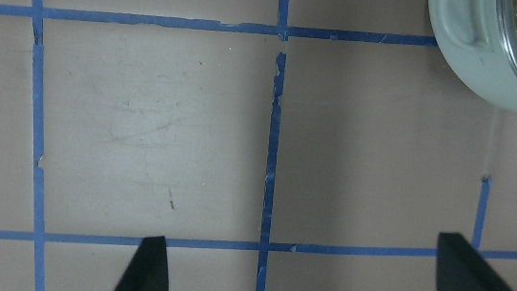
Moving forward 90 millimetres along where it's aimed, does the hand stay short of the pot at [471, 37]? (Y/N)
Y.
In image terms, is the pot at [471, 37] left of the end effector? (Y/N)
N.
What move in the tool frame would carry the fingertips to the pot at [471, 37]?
148 millimetres right / 74 millimetres up / 195 millimetres forward.
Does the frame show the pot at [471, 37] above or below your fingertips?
Above.
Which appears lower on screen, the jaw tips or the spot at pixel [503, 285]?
The spot at pixel [503, 285].
